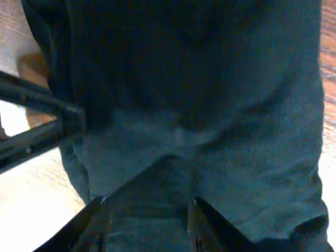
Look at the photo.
Alignment to the fabric at <206, 91>, two components please: lateral and vertical. Measure in m.
right 0.033, up 0.035
Would a 0.04 m advance of the TCP along its approach vector fall short of the fabric at <206, 91>? Write 1 for yes and 0 for no.
1
